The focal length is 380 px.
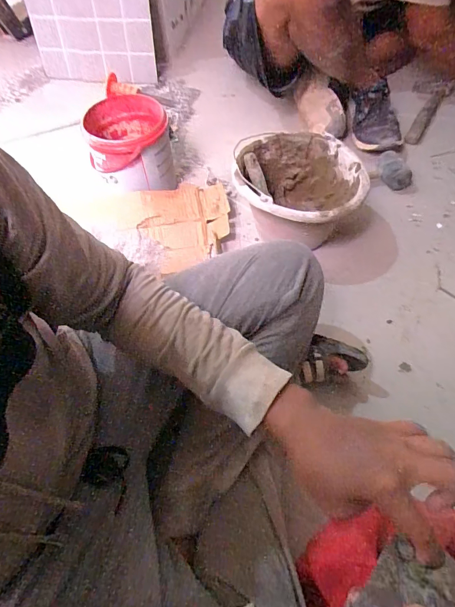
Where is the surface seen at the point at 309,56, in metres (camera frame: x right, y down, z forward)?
(0.194, -0.587, 0.910)

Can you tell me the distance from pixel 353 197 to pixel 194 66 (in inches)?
32.54

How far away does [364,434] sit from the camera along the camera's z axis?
0.335 meters

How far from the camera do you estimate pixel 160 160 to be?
0.834 metres

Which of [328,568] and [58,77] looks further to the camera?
[58,77]

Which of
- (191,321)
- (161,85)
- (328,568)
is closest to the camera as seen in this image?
(191,321)

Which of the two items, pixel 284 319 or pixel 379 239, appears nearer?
pixel 284 319

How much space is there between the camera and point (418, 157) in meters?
1.002

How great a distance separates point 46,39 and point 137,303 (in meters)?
1.179

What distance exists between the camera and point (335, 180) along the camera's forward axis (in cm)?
80.8

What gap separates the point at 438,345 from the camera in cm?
71.5

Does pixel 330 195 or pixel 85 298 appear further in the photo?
pixel 330 195

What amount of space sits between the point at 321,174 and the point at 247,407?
0.633m

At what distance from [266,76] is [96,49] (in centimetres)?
51.0

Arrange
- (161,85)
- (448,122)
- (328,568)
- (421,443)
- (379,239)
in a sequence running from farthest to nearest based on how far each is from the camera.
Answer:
1. (161,85)
2. (448,122)
3. (379,239)
4. (328,568)
5. (421,443)

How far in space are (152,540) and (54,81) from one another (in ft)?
4.372

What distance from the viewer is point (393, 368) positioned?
694 mm

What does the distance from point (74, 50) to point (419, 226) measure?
1.089m

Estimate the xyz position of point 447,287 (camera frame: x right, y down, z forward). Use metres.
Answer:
(0.453, -0.032, 0.788)

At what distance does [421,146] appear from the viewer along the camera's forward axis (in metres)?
1.027

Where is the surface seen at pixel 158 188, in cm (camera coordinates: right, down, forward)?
(-15.6, -26.1, 87.2)

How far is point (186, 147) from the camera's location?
3.374ft

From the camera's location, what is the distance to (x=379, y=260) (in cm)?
80.0
